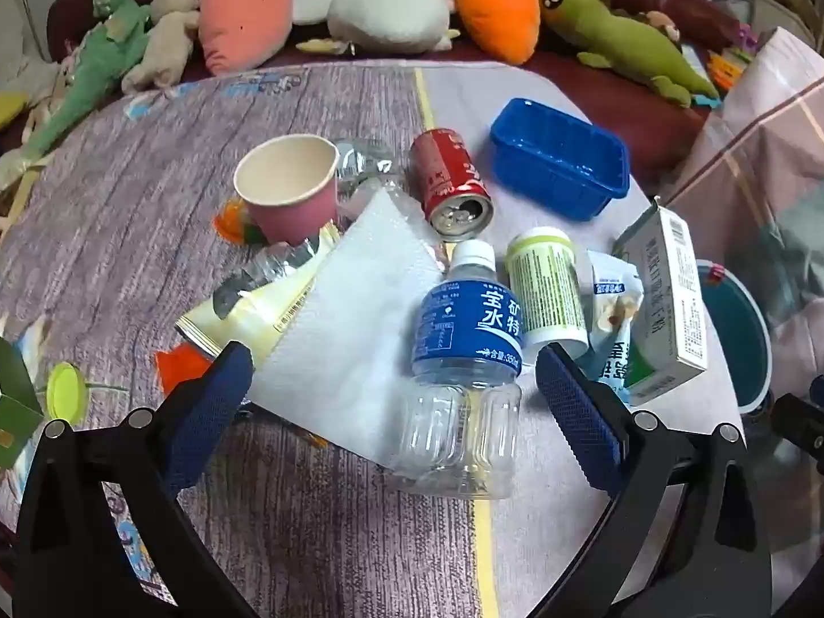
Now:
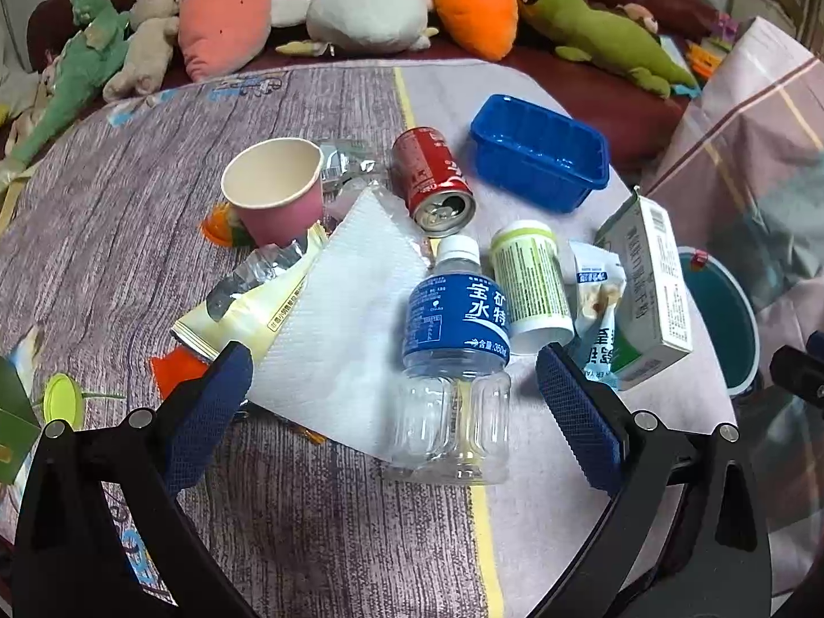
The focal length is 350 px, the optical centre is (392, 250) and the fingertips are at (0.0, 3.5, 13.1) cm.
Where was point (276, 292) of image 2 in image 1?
[284, 291]
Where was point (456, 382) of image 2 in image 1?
[465, 392]
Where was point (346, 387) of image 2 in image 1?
[351, 392]
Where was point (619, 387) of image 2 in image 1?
[630, 402]
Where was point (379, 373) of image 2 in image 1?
[386, 379]
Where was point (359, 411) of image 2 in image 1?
[364, 418]
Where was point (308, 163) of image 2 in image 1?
[322, 161]
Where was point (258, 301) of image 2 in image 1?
[265, 300]
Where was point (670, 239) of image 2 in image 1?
[689, 252]
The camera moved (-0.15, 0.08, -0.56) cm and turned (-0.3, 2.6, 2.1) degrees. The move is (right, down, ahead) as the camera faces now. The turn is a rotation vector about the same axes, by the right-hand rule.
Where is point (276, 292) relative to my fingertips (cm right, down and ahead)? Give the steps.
Match in image 1: (284, 291)
Lens distortion: small
Without the rotation = (284, 291) rotated by (0.3, -2.6, -2.1) degrees = (268, 294)
Shift in x = 268 - 276 = -8 px, too small to triangulate
Depth ≈ 17.4 cm
Right of the camera ≈ -6.1 cm
Down from the camera ≈ 2.2 cm
From the fingertips = (right, down, depth) - fingertips = (-6.1, 2.2, 17.4) - (0.0, 3.5, 13.1) = (-6.1, -1.3, 4.3) cm
Is that point where the fingertips would close? no
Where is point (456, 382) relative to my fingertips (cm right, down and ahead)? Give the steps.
Match in image 1: (465, 392)
Lens distortion: small
Without the rotation = (465, 392) rotated by (0.3, -2.6, -2.1) degrees = (453, 386)
Shift in y = 386 - 382 = 4 px, too small to triangulate
Depth ≈ 16.1 cm
Right of the camera ≈ 3.1 cm
Down from the camera ≈ 6.5 cm
From the fingertips = (right, down, depth) - fingertips = (3.1, 6.5, 16.1) - (0.0, 3.5, 13.1) = (3.1, 3.0, 3.0) cm
Is that point where the fingertips would close? no
